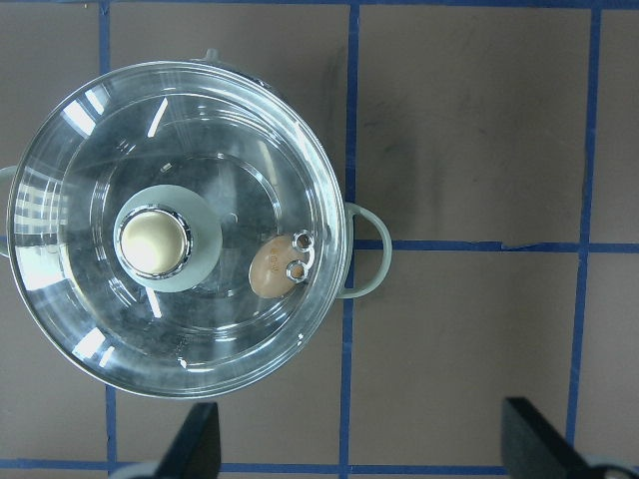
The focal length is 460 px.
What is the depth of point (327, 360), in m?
0.47
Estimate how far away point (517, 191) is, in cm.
45.7
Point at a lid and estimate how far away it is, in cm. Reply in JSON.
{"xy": [178, 239], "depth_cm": 26.7}
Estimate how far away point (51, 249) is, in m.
0.35
